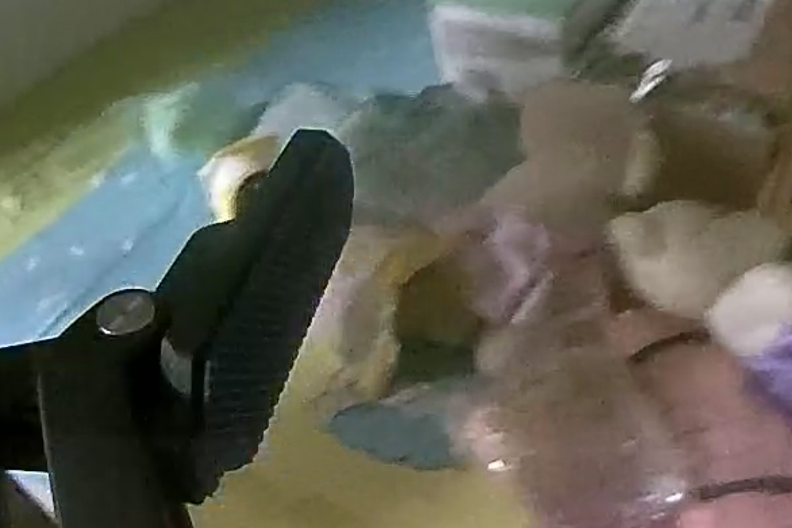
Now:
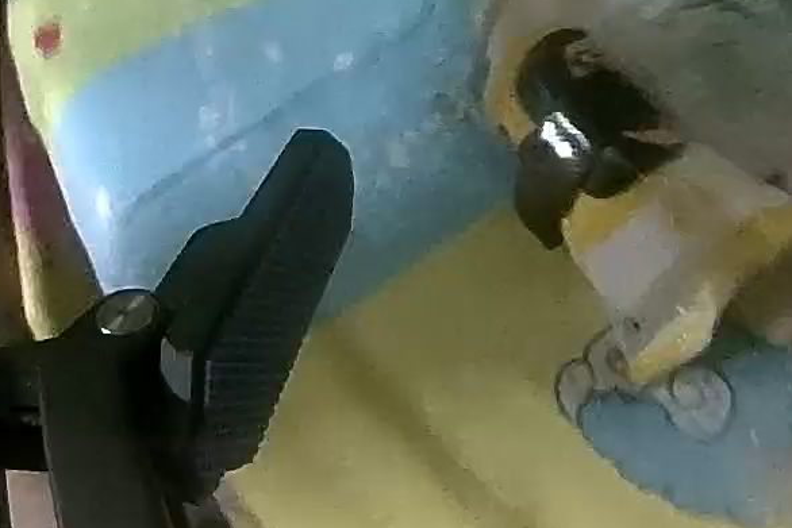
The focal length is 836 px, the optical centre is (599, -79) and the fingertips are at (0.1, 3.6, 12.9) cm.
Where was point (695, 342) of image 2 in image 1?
[391, 354]
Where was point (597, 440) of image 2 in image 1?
[348, 438]
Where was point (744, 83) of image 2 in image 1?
[392, 175]
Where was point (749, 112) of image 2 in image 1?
[399, 194]
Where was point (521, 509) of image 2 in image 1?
[307, 498]
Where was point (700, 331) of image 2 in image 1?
[391, 346]
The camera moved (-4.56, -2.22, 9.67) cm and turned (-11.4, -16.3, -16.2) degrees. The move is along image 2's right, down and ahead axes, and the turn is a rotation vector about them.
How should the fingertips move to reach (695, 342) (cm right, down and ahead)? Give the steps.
In image 1: (391, 354)
Lens distortion: noticeable, but triangulation still works here
With the camera's turn undone = (391, 354) rotated by (11.4, 16.3, 16.2) degrees = (559, 114)
Disparity in y = 114 - 342 = -228 px
Pixels from centre = 114 - (-79) = 193 px
Depth = (focal length * move down - pixels from centre * move ahead) / disparity = (836 * (-2.22) - 193 * 9.67) / (-228) = (-1855.92 - 1866.31) / (-228) = -3722.23 / (-228) = 16.3 cm
Right of the camera ~ 2.1 cm
Down from the camera ~ 9.0 cm
From the fingertips = (right, down, depth) - fingertips = (2.1, 9.0, 16.3) - (0.1, 3.6, 12.9) = (2.0, 5.4, 3.4) cm
Would the fingertips close on that exact spot? no
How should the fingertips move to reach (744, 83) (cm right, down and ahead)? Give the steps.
In image 1: (392, 175)
Lens distortion: too large to triangulate
Depth ~ 22.2 cm
Right of the camera = (x - centre x) * depth / focal length = (744 - 599) * 22.2 / 836 = 3.9 cm
Down from the camera = (y - centre y) * depth / focal length = (83 - (-79)) * 22.2 / 836 = 4.3 cm
From the fingertips = (right, down, depth) - fingertips = (3.9, 4.3, 22.2) - (0.1, 3.6, 12.9) = (3.8, 0.7, 9.3) cm
Would the fingertips close on that exact spot? no
